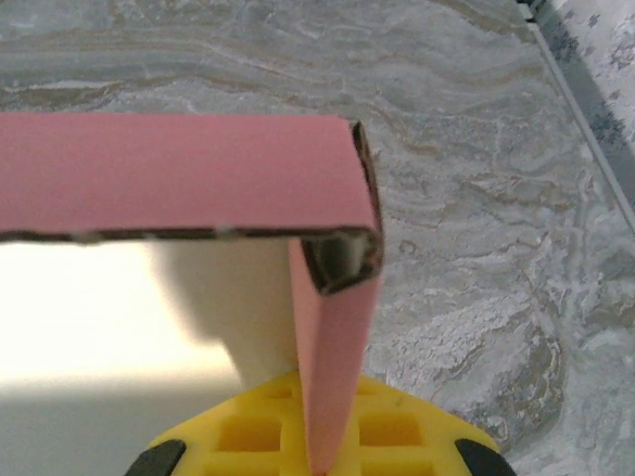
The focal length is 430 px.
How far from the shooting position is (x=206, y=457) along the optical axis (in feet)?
0.197

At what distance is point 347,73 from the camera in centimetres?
36.1

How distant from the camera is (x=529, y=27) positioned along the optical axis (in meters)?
0.455

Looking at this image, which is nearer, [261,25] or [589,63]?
[261,25]

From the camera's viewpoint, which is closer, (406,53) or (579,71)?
(406,53)

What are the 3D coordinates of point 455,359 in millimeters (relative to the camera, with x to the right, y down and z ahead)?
(96, 85, 297)

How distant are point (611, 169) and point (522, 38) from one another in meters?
0.181

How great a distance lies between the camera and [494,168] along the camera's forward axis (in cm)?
36.9

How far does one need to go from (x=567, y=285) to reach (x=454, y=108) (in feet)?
0.588

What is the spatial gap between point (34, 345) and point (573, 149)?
1.487 ft

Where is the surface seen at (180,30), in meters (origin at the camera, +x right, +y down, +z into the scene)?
(-0.108, -0.163, 0.329)

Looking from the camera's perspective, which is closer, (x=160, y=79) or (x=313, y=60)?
(x=160, y=79)

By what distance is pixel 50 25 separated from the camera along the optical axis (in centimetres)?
29.9

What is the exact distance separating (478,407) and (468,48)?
332mm

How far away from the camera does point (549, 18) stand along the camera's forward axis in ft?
1.710

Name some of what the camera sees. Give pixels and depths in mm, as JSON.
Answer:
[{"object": "folded pink wall", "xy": [162, 174], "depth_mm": 50}]

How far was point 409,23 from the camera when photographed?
405 millimetres

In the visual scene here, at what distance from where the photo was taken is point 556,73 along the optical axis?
1.477 feet
